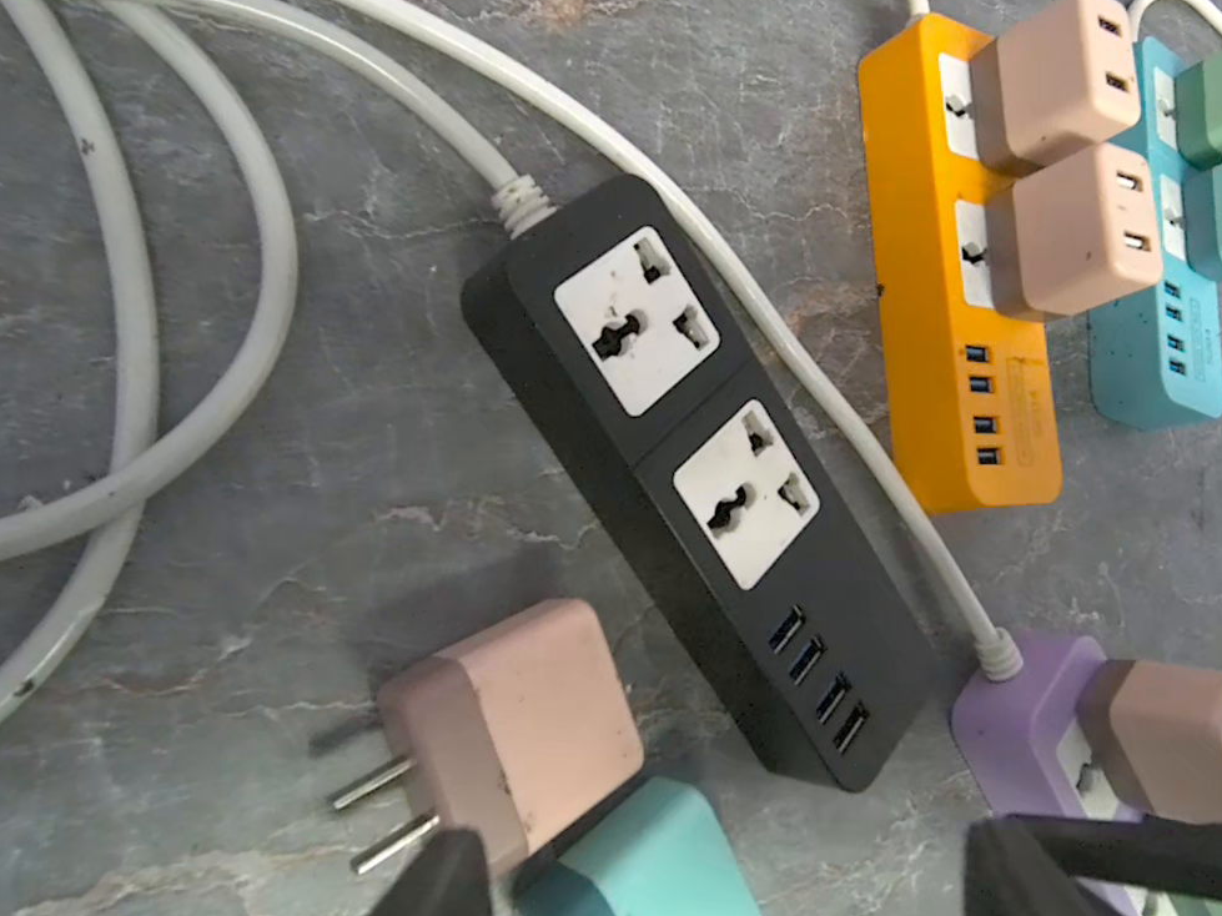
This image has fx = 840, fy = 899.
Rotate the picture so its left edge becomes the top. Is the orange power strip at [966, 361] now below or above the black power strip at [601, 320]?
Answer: below
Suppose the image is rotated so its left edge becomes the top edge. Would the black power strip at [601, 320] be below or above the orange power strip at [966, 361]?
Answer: above
